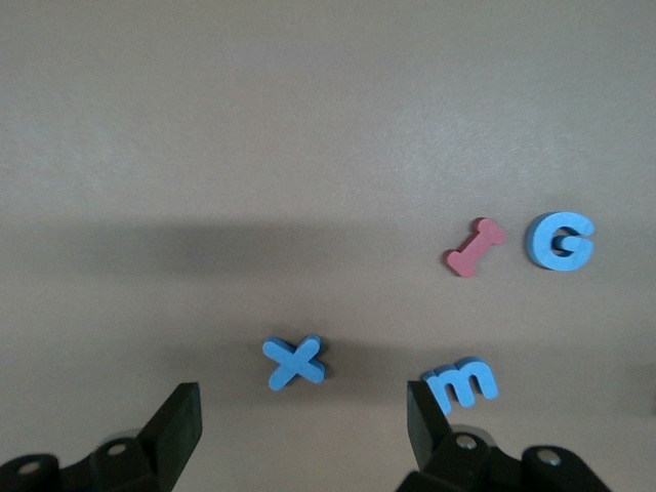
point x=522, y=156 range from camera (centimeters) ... 21.4
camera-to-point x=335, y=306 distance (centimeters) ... 22.9
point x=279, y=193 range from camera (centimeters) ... 22.3
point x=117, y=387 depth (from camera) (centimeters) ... 24.0
